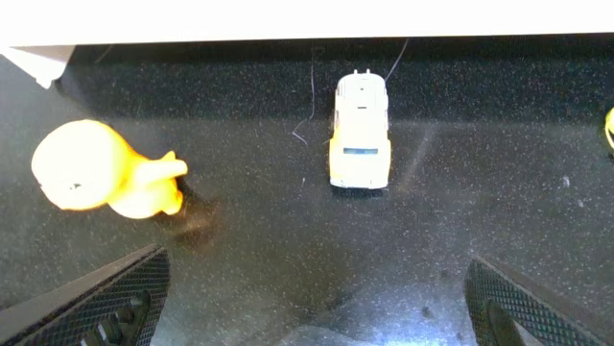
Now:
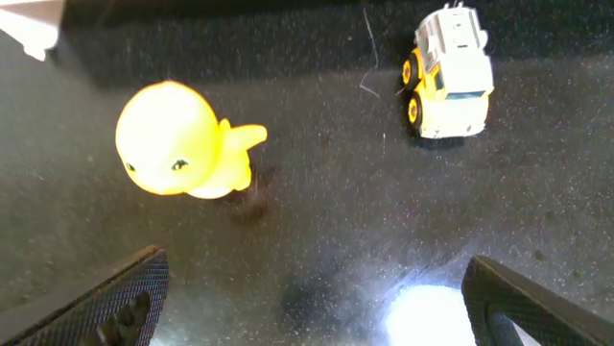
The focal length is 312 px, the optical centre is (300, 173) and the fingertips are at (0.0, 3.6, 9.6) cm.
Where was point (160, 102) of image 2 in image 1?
[75, 134]
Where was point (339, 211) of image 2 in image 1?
[248, 244]
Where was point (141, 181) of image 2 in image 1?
[50, 196]
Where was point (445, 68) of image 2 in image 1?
[342, 125]
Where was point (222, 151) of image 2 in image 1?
[134, 179]
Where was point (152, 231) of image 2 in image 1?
[91, 241]
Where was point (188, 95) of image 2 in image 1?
[99, 131]
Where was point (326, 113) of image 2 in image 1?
[258, 155]
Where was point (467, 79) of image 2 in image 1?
[361, 136]
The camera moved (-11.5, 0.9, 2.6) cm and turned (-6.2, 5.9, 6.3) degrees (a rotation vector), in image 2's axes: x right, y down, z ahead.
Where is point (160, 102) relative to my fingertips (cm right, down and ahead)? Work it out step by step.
Same point in image 1: (75, 134)
Lens distortion: small
With the camera's turn undone = (75, 134) rotated by (6.2, -5.9, -6.3) degrees = (12, 124)
Parallax in x = 12 - 160 = -148 px
Pixels from centre = 12 - 300 = -288 px
Depth = (focal length × move right - pixels from centre × move ahead) / parallax = (312 × (-11.5) - (-288) × 2.6) / (-148) = (-3588 - (-748.8)) / (-148) = -2839.2 / (-148) = 19.2 cm
Right of the camera = (x - centre x) × depth / focal length = (160 - 300) × 19.2 / 312 = -8.6 cm
Down from the camera = (y - centre y) × depth / focal length = (102 - 173) × 19.2 / 312 = -4.4 cm
Offset = (right, down, depth) - fingertips = (-8.6, -4.4, 19.2) - (0.0, 3.6, 9.6) = (-8.6, -8.0, 9.6) cm
Would closing now pinch that exact spot? no
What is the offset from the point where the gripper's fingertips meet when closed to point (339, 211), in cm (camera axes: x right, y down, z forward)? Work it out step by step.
Same point in image 1: (248, 244)
Lens distortion: small
With the camera's turn undone = (248, 244) rotated by (6.2, -5.9, -6.3) degrees = (222, 217)
Parallax in x = 222 - 339 = -117 px
Pixels from centre = 222 - 300 = -78 px
Depth = (focal length × move right - pixels from centre × move ahead) / parallax = (312 × (-11.5) - (-78) × 2.6) / (-117) = (-3588 - (-202.8)) / (-117) = -3385.2 / (-117) = 28.9 cm
Right of the camera = (x - centre x) × depth / focal length = (339 - 300) × 28.9 / 312 = 3.6 cm
Down from the camera = (y - centre y) × depth / focal length = (211 - 173) × 28.9 / 312 = 3.5 cm
Offset = (right, down, depth) - fingertips = (3.6, 3.5, 28.9) - (0.0, 3.6, 9.6) = (3.6, -0.1, 19.3) cm
Would closing now pinch that exact spot? no
